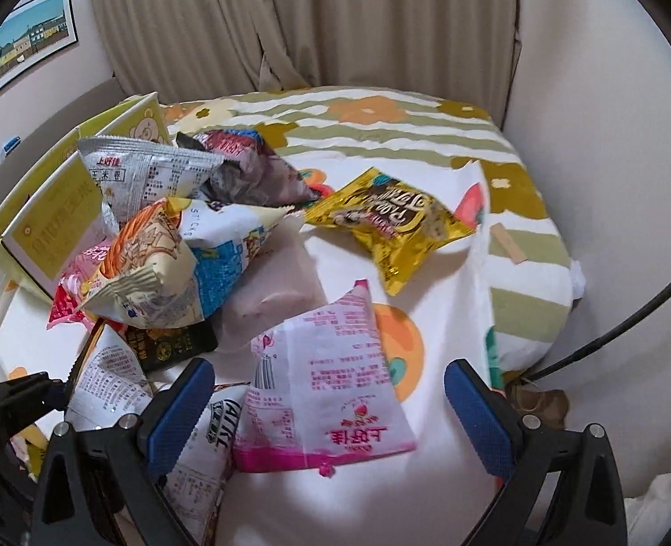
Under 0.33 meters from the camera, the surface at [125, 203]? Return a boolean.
True
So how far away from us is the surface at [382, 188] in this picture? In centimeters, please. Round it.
20 centimeters, roughly.
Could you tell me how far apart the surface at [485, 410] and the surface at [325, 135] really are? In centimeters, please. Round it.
~76 centimeters
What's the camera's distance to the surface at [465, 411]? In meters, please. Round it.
The surface at [465, 411] sits about 0.08 meters away.
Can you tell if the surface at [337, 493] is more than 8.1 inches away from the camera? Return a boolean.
False
